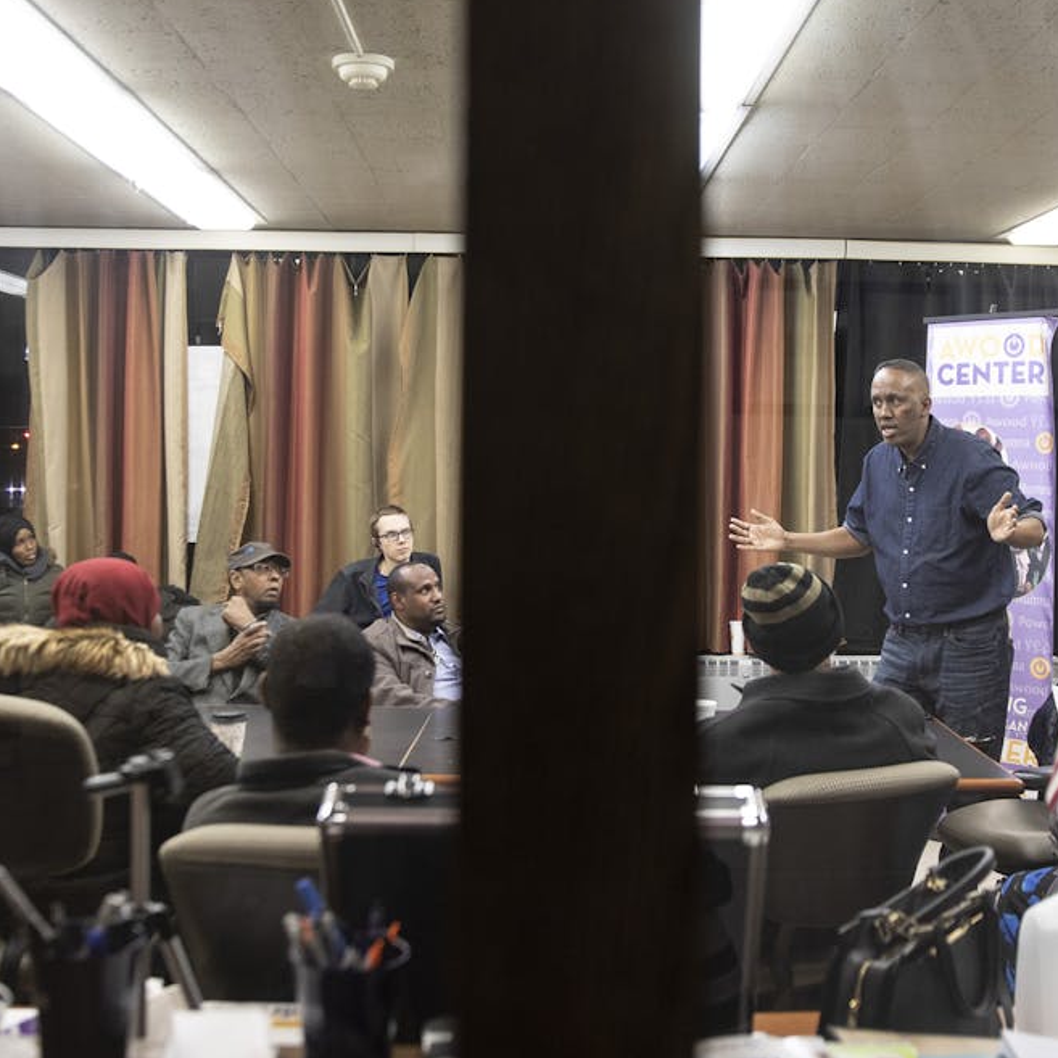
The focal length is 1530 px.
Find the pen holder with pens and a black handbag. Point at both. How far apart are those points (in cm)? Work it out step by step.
Pen holder with pens: at (345, 994), depth ≈ 155.7 cm
Black handbag: at (921, 957), depth ≈ 192.4 cm
Difference across the image ≈ 66.2 cm
Depth difference = 192.4 - 155.7 = 36.7 cm
Distance = √(difference across the image² + depth difference²) = √(66.2² + 36.7²) = 75.7 cm
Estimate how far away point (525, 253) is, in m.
1.043
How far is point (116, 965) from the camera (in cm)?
159.1
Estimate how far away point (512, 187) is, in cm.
104.4
